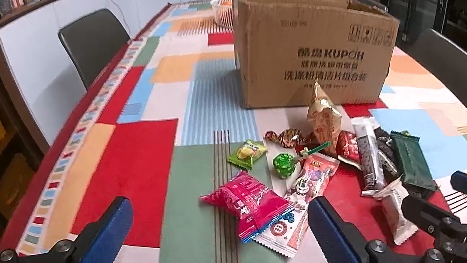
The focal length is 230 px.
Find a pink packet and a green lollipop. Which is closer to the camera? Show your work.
Pink packet: pixel (249, 203), depth ≈ 18.5 cm
Green lollipop: pixel (283, 163), depth ≈ 22.8 cm
Compare the depths: 18.5 < 22.8
Closer: pink packet
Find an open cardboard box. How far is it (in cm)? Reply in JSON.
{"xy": [313, 49], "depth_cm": 26.3}
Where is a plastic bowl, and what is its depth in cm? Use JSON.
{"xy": [223, 9], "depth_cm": 61.0}
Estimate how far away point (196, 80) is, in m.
0.408
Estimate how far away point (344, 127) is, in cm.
29.1
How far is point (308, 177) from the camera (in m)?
0.222
